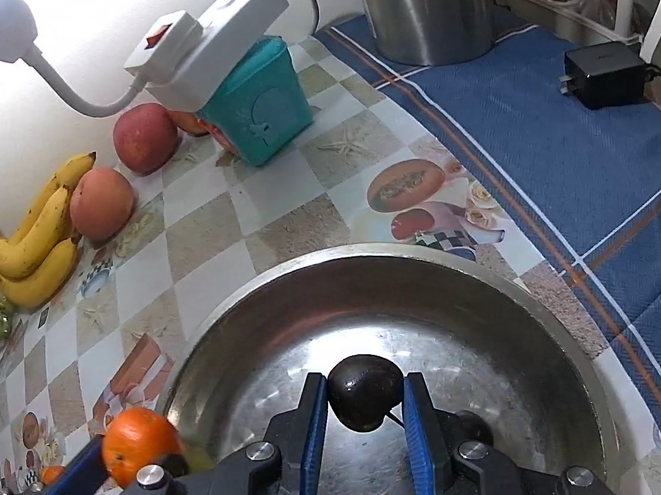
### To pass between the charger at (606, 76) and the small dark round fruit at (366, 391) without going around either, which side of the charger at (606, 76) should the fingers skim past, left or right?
Left.

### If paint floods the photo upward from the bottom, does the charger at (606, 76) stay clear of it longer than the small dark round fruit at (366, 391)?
Yes.

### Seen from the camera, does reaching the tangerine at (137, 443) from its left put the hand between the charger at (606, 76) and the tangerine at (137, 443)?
No.

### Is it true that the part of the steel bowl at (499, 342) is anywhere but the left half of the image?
Yes.

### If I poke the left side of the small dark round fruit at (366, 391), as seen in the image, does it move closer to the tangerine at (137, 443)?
No.

